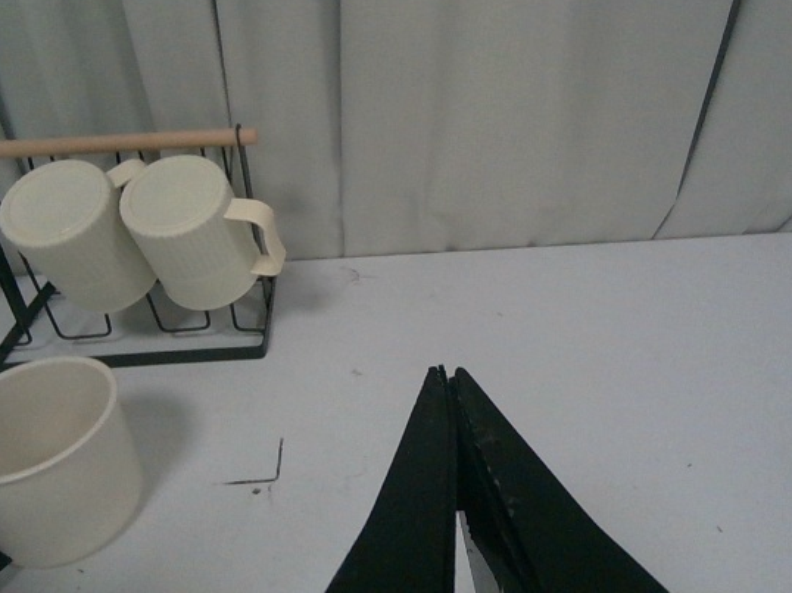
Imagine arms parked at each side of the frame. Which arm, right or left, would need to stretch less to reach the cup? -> left
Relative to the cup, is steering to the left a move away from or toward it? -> toward
